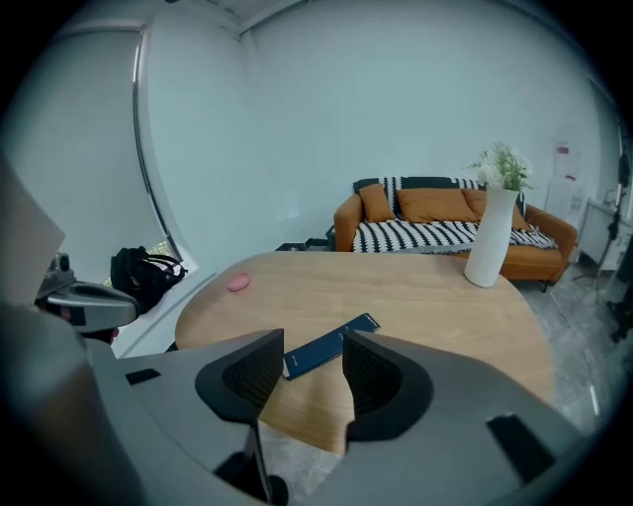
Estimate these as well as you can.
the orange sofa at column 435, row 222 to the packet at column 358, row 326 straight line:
863mm
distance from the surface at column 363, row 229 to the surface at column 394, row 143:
776mm
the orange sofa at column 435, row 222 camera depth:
720mm
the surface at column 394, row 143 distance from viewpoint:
890mm
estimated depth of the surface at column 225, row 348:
66mm
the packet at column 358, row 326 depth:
244mm
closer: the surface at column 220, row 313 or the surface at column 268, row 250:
The surface at column 220, row 313
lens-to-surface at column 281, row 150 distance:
1206mm
